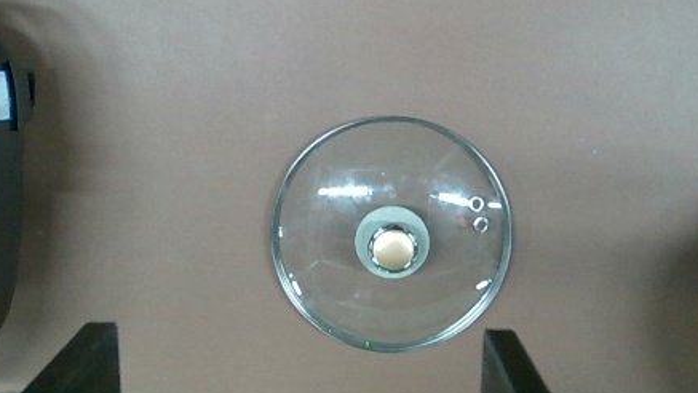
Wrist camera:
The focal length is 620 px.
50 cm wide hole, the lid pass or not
yes
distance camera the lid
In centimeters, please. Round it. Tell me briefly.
Approximately 57 cm.
